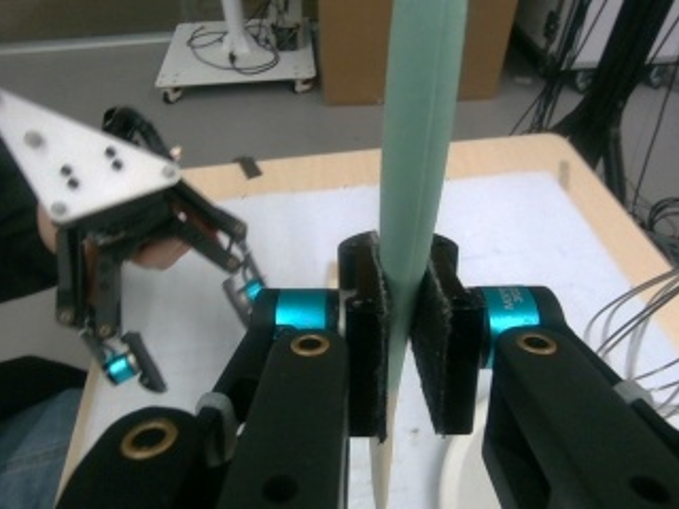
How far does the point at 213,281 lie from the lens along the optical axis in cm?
46.8

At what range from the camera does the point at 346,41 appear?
5.726ft

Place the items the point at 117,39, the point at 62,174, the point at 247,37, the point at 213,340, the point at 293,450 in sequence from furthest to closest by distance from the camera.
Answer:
1. the point at 117,39
2. the point at 247,37
3. the point at 213,340
4. the point at 62,174
5. the point at 293,450

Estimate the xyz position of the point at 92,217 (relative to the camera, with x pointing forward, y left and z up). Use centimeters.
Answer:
(24.9, 13.3, 2.0)

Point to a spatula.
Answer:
(416, 136)

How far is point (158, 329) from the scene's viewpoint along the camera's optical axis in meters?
0.430

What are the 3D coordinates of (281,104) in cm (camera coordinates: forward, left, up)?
(192.7, 24.3, 62.6)

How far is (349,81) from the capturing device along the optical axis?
1859 millimetres

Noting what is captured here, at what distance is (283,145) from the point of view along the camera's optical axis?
68.16 inches

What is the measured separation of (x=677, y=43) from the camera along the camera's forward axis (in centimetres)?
195.5

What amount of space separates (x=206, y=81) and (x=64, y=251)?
1849 millimetres

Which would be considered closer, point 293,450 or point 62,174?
point 293,450

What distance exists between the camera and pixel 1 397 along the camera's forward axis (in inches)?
17.39

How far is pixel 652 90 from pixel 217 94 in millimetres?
1934

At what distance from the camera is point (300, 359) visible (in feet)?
0.221

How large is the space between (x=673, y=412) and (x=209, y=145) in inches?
65.92
